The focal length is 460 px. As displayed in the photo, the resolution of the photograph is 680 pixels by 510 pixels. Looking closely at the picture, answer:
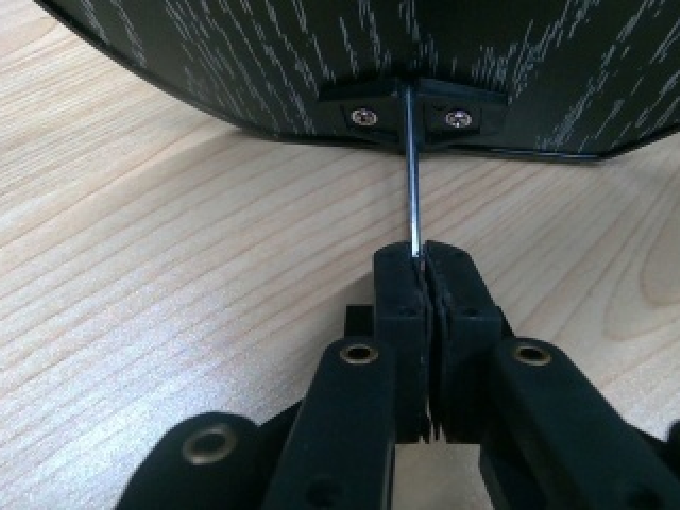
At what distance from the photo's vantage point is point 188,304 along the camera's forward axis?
11.9 cm

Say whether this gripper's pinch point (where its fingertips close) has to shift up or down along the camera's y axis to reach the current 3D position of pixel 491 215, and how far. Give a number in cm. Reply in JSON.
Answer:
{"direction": "up", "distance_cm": 1.9}

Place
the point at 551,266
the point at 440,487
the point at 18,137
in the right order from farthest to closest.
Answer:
1. the point at 18,137
2. the point at 551,266
3. the point at 440,487

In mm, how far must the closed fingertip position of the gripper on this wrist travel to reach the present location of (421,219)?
23

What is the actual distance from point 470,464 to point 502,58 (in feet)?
0.274

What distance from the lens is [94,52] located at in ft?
0.590

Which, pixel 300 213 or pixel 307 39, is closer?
pixel 307 39

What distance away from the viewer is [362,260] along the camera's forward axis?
0.122m

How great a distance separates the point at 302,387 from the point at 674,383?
8.4cm

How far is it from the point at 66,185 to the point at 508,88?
0.128 m

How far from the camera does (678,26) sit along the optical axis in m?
0.081

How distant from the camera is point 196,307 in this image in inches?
4.67

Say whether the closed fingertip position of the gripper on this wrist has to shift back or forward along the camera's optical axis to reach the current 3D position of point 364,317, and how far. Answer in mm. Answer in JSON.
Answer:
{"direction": "back", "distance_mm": 24}

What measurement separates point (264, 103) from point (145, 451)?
8.8cm

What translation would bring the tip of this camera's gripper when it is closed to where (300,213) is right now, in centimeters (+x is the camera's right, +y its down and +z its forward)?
(-2.9, -1.9, 1.9)

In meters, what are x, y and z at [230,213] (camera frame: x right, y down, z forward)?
(-0.031, -0.012, 0.133)

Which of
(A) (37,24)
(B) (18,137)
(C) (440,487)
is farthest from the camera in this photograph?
(A) (37,24)

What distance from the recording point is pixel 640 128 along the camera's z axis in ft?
0.366

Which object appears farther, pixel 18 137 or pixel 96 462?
pixel 18 137

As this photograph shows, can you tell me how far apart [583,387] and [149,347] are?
3.75 inches

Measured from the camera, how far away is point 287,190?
0.447ft

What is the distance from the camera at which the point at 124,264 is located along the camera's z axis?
127 mm

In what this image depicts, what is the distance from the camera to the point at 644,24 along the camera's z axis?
0.082 m

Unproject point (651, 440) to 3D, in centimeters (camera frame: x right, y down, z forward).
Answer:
(4.2, 2.5, 5.9)

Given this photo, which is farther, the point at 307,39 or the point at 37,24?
the point at 37,24

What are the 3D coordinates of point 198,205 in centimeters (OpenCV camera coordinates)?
(-4.0, -1.4, 13.6)

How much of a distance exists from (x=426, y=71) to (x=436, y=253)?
0.036 m
